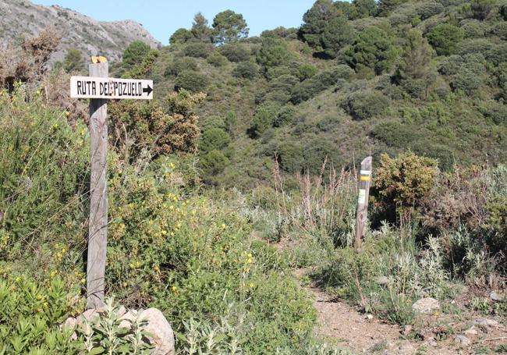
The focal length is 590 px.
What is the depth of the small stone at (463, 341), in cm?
486.7
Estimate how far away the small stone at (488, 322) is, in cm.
515.6
